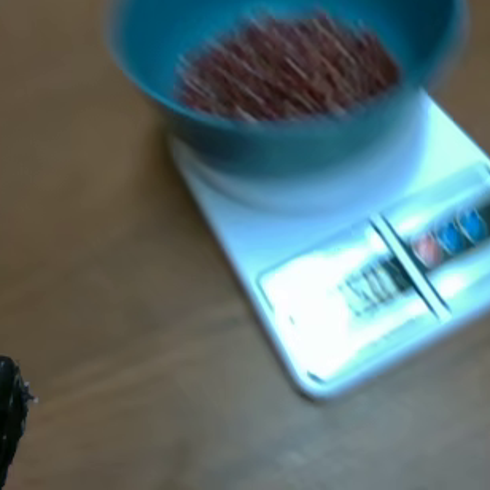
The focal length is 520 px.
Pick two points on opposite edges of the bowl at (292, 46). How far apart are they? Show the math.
True size: about 15.7 cm
Opposite edges: (110, 46), (458, 46)
Size in the image = 458 - 110 = 348 px
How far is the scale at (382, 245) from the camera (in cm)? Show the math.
True size: about 15.1 cm
Opposite edges: (239, 276), (478, 148)
Size in the image = sqrt((478 - 239)^2 + (276 - 148)^2) = 271 px
Depth = focal length * true size / size in the image = 520 * 15.1 / 271 = 29.0 cm
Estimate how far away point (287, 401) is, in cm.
24.6
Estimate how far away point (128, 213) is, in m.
0.310
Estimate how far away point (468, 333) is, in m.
0.258
